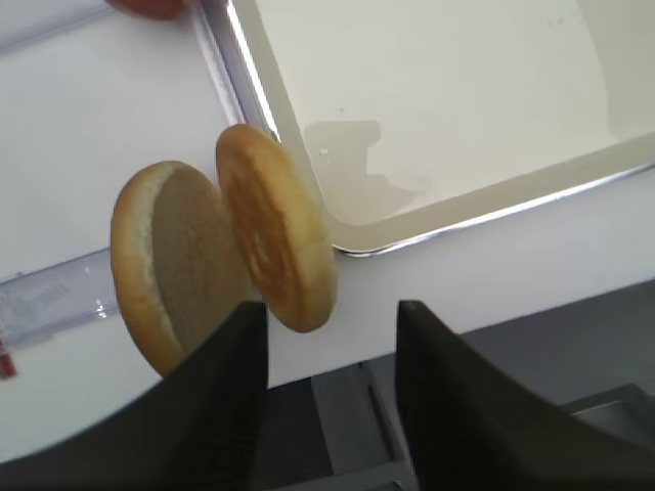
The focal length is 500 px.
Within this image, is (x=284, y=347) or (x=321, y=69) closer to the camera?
(x=321, y=69)

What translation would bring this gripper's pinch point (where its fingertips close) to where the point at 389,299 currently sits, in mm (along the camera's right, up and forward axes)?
(31, -13, 144)

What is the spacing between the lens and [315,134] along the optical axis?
250 millimetres

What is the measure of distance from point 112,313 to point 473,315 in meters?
0.192

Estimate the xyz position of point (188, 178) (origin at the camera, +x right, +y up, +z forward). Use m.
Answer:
(-0.060, 0.019, 0.214)

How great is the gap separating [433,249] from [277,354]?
0.101 m

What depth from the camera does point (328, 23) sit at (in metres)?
0.240

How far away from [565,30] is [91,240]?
0.257 m

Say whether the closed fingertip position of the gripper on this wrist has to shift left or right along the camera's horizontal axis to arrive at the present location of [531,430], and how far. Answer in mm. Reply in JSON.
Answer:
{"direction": "right", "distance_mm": 25}

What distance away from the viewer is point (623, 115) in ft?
0.803

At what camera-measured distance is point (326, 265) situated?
0.181 metres

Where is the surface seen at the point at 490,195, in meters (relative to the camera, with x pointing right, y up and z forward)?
(0.079, 0.013, 0.244)

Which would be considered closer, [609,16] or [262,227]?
[262,227]

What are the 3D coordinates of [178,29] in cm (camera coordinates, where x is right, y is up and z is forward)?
(-7.3, 9.3, 24.4)

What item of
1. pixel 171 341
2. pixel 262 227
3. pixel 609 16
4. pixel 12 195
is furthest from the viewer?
pixel 12 195

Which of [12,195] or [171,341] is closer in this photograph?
[171,341]

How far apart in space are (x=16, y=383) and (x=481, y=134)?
281 millimetres

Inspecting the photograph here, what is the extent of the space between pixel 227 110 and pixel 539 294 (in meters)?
0.185

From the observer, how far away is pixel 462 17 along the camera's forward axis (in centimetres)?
23.9

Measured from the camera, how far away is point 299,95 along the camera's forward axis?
0.247 meters

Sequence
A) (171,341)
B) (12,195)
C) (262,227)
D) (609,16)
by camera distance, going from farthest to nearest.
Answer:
(12,195) > (609,16) > (262,227) > (171,341)

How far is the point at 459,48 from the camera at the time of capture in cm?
24.1

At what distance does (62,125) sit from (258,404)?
207 millimetres

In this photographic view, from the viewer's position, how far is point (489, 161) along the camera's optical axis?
0.820ft

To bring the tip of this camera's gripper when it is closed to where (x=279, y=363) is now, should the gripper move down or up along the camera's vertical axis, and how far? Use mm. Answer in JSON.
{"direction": "down", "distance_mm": 49}

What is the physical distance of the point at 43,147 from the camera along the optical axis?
25.6cm

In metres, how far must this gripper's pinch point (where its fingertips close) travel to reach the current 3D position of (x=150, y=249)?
0.082
